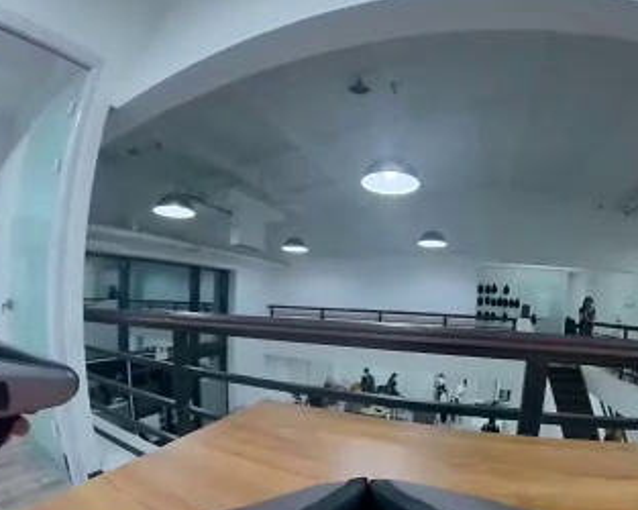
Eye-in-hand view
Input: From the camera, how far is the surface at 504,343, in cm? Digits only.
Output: 71.2
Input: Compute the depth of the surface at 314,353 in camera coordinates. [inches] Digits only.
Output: 284.3
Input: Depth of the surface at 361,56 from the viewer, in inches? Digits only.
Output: 109.5
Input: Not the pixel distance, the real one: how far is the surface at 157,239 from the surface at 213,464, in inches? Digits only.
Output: 218.3
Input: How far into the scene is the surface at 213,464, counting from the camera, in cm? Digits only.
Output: 44.2
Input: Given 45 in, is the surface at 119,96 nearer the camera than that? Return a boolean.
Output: false
